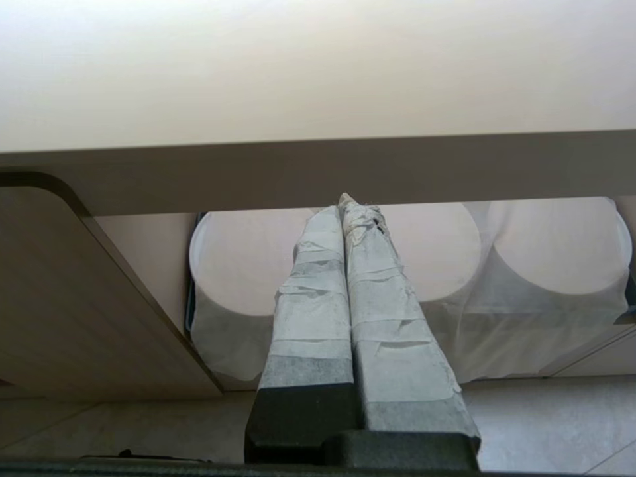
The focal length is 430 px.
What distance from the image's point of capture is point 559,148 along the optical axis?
1.116ft

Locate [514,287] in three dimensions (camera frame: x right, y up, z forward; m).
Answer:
(0.318, -0.079, 0.698)

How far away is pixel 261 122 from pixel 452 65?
163mm

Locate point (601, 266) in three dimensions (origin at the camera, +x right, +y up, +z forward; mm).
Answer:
(467, -47, 710)

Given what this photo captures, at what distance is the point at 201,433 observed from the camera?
1.002m

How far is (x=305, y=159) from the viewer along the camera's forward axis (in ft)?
1.085

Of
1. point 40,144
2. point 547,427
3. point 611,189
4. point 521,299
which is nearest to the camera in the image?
point 40,144

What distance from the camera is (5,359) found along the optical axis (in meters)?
0.672

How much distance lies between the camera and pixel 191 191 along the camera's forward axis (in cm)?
36.8

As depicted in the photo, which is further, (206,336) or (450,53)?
(206,336)

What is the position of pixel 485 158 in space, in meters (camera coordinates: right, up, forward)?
(0.135, 0.064, 0.347)

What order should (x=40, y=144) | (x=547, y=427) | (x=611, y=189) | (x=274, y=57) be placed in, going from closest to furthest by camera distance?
(x=40, y=144) → (x=274, y=57) → (x=611, y=189) → (x=547, y=427)

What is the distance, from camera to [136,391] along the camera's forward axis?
0.920 meters

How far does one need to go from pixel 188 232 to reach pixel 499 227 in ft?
1.751

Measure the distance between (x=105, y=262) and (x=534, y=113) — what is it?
418mm

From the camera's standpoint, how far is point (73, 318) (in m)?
0.543

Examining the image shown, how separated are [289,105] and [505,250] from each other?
0.533 metres

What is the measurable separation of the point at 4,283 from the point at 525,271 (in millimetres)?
723

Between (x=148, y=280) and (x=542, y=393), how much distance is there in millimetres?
960

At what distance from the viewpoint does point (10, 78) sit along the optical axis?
329mm

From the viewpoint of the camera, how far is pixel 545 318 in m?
0.710
